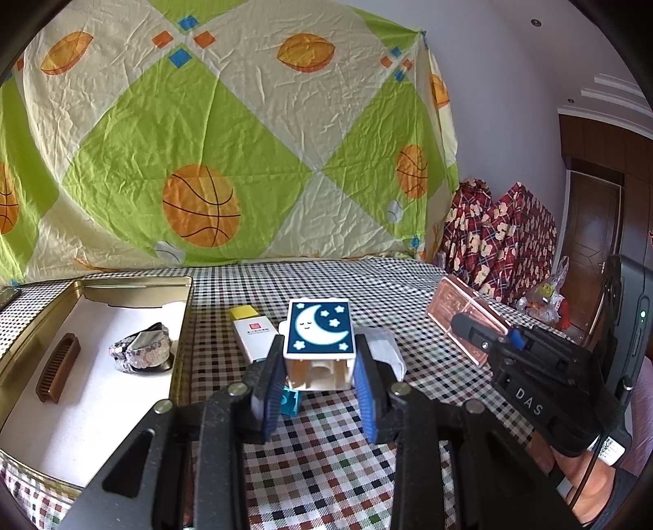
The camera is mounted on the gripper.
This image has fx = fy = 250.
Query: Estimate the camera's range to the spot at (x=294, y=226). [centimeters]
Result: 52.0
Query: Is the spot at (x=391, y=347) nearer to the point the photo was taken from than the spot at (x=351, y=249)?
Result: yes
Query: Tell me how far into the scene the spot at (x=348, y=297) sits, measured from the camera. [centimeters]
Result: 41.9
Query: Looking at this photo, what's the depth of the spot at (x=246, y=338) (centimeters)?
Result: 23.1
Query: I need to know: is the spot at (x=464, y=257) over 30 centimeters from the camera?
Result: yes
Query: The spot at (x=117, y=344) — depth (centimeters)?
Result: 16.5
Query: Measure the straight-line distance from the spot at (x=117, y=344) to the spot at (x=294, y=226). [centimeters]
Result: 41.4
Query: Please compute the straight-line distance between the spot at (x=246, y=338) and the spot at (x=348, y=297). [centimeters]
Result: 22.4
